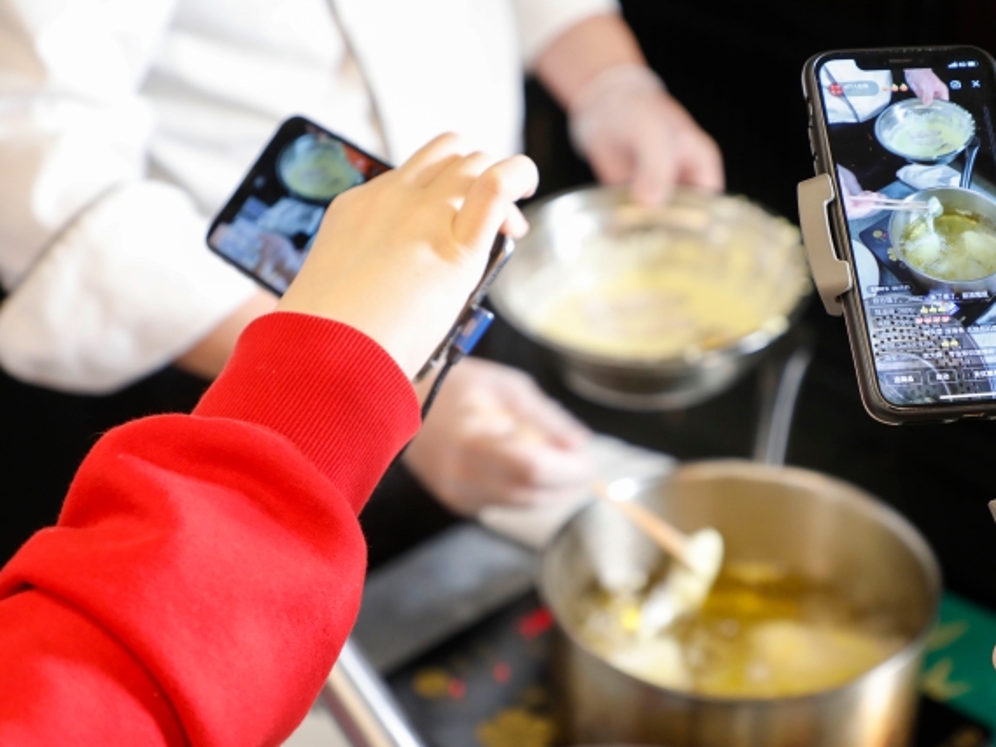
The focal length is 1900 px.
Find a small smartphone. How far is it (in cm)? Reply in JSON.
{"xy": [933, 235], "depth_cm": 73.0}
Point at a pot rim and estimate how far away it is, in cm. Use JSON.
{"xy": [802, 480], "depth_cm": 120.6}
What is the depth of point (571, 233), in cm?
134.7
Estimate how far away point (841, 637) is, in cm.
119.3
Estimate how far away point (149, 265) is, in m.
1.059
